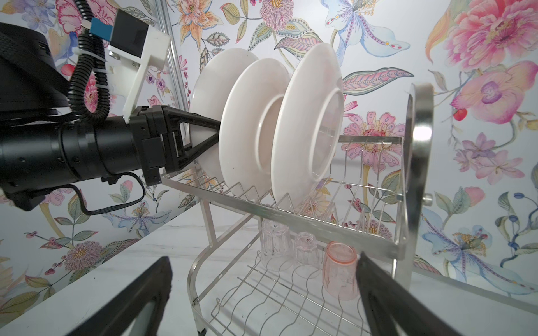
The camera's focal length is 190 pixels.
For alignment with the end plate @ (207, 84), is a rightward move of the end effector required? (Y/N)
N
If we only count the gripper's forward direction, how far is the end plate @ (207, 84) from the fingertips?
approximately 19.7 cm
